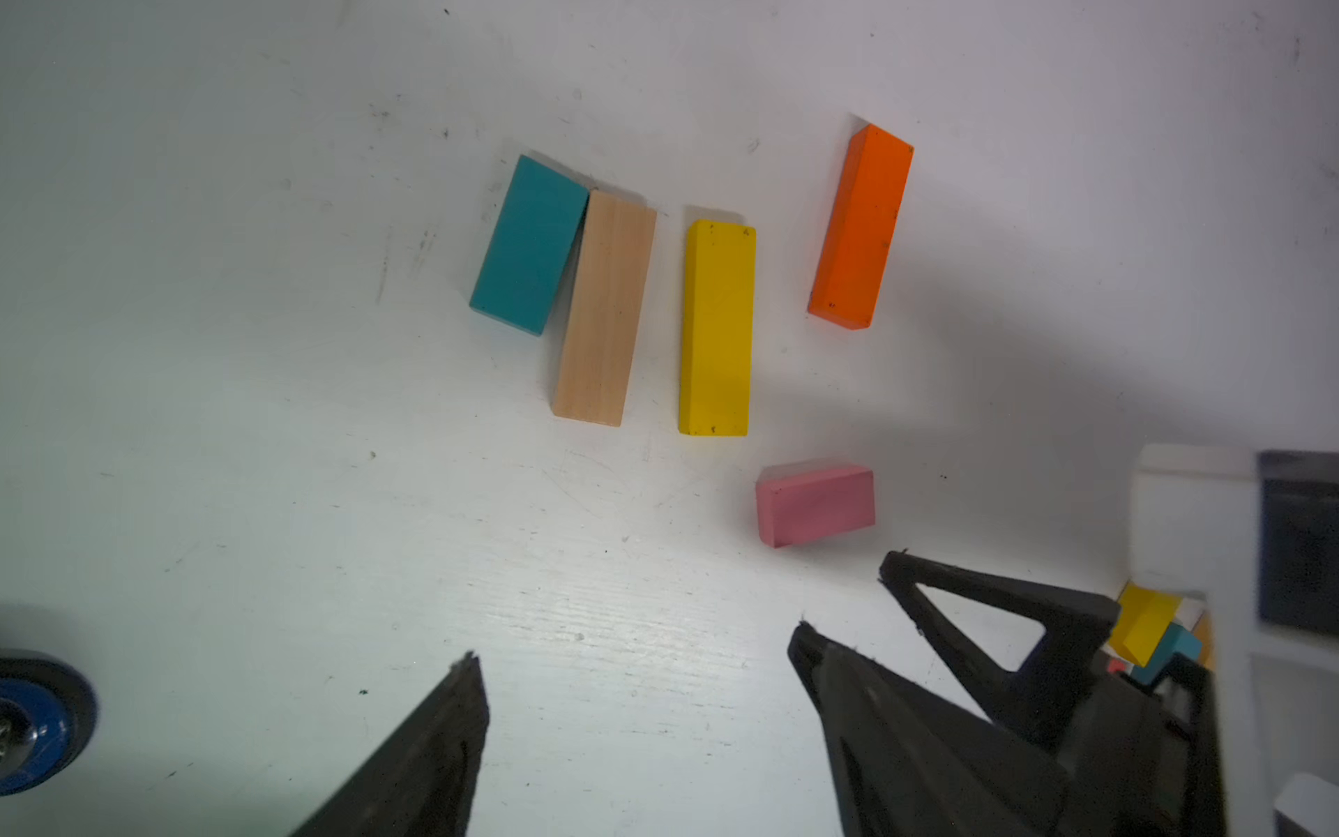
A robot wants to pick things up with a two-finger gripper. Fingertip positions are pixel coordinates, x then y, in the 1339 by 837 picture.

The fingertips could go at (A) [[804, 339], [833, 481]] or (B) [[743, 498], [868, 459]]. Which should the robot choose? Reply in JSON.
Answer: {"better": "B", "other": "finger_hits_object"}

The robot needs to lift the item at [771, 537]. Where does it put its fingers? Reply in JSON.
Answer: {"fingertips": [[808, 449], [816, 553]]}

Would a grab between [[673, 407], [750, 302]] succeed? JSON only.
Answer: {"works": false, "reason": "too_narrow"}

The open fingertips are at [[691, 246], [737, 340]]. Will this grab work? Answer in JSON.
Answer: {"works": false, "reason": "too_narrow"}

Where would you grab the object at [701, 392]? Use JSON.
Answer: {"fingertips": [[659, 329], [764, 335]]}

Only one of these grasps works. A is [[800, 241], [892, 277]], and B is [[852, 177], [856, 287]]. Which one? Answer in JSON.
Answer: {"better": "A", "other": "too_narrow"}

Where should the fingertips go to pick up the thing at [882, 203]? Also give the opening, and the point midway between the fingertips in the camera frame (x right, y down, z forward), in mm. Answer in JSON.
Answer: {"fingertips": [[812, 213], [894, 251]], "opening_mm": 51, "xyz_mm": [96, -85, 237]}

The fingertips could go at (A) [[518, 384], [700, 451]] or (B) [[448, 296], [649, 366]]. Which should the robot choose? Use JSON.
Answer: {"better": "B", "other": "off_balance"}

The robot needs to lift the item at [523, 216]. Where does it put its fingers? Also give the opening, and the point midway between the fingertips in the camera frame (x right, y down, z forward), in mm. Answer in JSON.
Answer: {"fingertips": [[453, 265], [660, 330]], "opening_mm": 89, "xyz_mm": [-43, -45, 200]}

